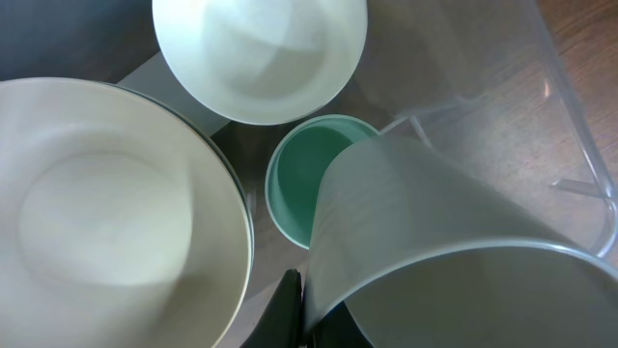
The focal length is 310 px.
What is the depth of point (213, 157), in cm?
18.8
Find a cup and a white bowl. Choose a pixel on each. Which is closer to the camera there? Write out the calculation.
Cup: pixel (321, 138), depth: about 25.4 cm
White bowl: pixel (263, 56), depth: about 22.3 cm
Compare the depths: 22.3 < 25.4
Closer to the camera: white bowl
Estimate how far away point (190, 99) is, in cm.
24.0
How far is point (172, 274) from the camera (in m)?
0.240
